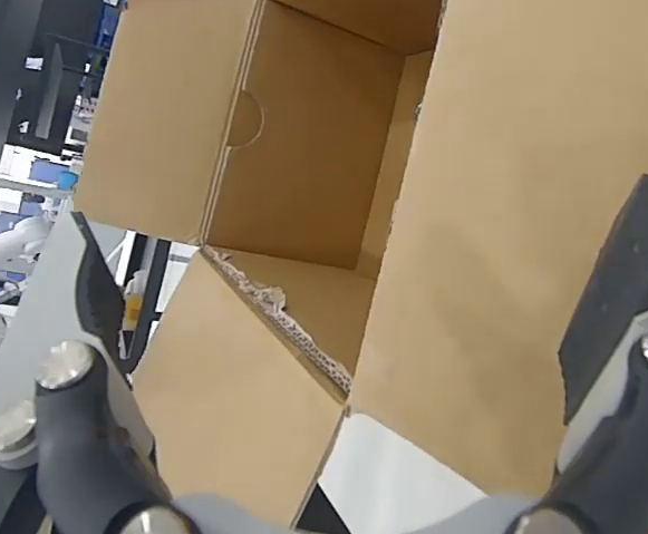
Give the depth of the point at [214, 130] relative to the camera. ~46.7 cm.
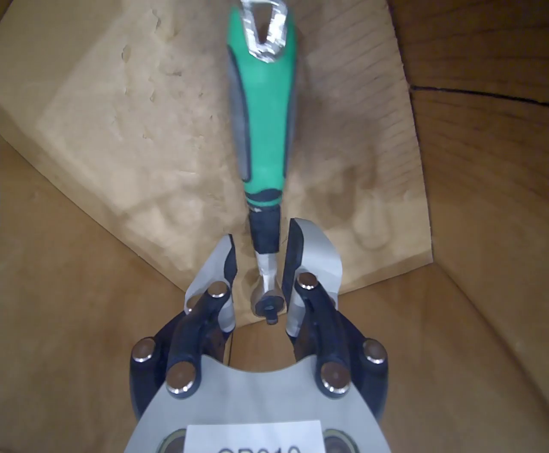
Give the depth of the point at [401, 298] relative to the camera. ~19.5 cm.
